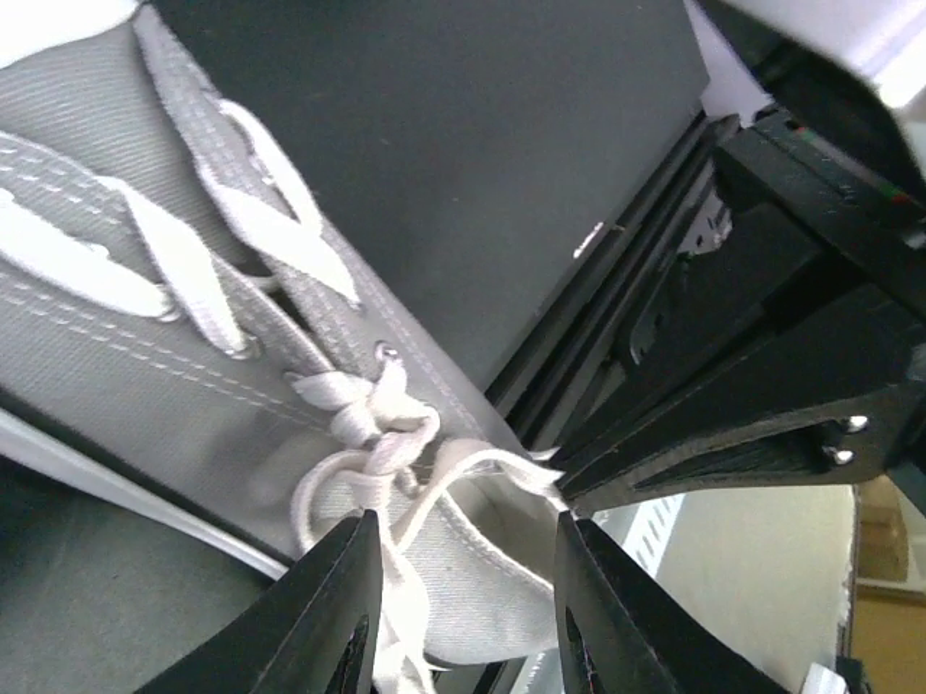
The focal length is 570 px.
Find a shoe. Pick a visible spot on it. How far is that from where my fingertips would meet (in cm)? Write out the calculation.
Where the fingertips would meet: at (468, 547), depth: about 9.6 cm
Shoe: at (213, 369), depth: about 12.2 cm
Ahead = object depth - fingertip depth = 12.2 - 9.6 = 2.6 cm
Right of the fingertips: about -5.5 cm
Down from the fingertips: about -2.9 cm
Total distance = sqrt(ahead^2 + right^2 + down^2) = sqrt(2.6^2 + (-5.5)^2 + (-2.9)^2) = 6.7 cm
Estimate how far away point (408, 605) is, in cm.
12.4
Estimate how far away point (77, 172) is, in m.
0.10
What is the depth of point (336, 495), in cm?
11.9
